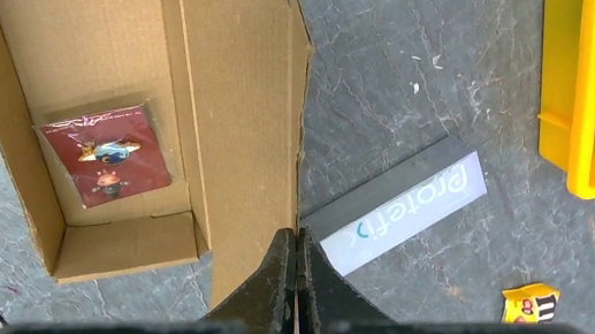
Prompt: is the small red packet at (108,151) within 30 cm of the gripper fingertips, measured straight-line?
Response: yes

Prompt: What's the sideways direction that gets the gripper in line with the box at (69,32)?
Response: left

